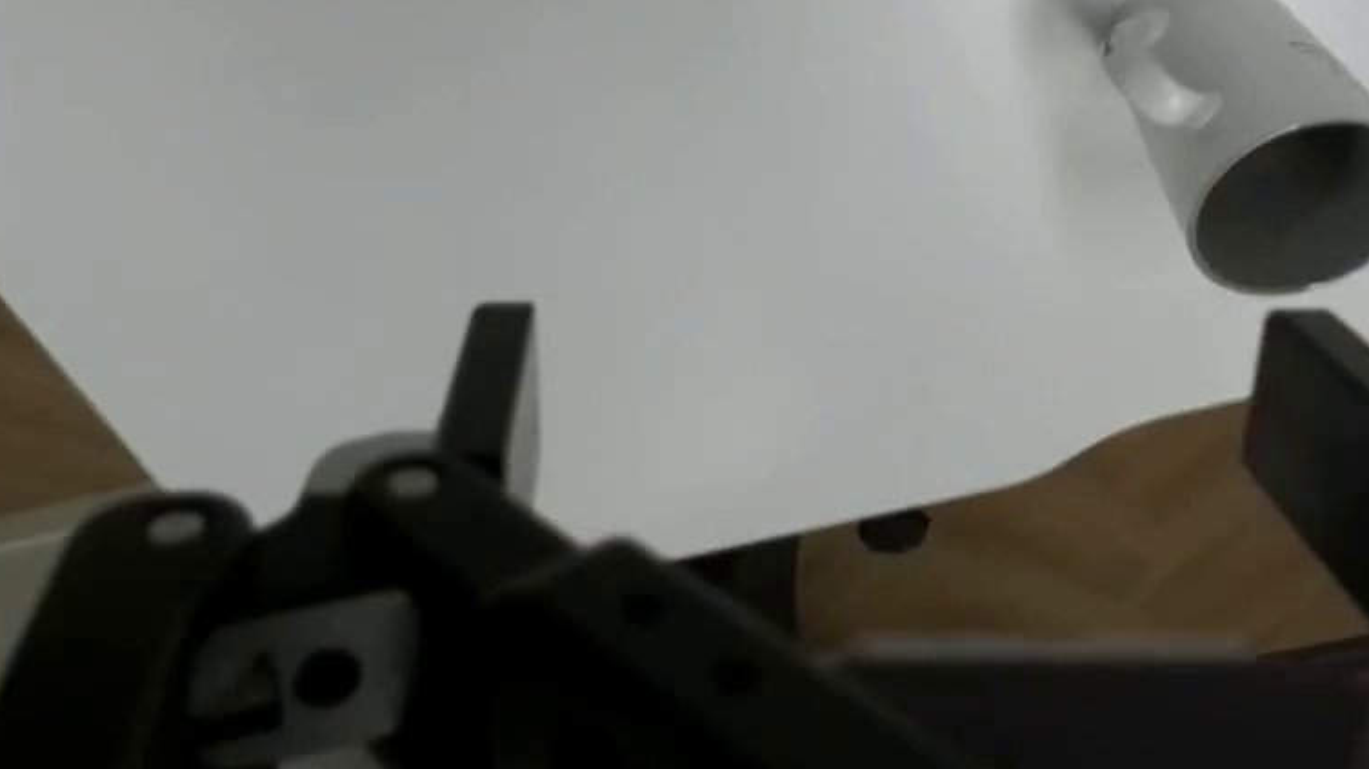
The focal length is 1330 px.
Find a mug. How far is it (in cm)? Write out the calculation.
Location: (1231, 139)
Edge pixels: (1168, 199), (1332, 55)
Apparent size = √((1332 - 1168)² + (199 - 55)²) = 218 px
Real size ≈ 7.8 cm
Depth = focal length × real size / apparent size = 1330 × 7.8 / 218 = 47.6 cm
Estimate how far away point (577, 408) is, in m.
0.726
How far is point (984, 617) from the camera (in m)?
2.141
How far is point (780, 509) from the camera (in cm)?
78.5
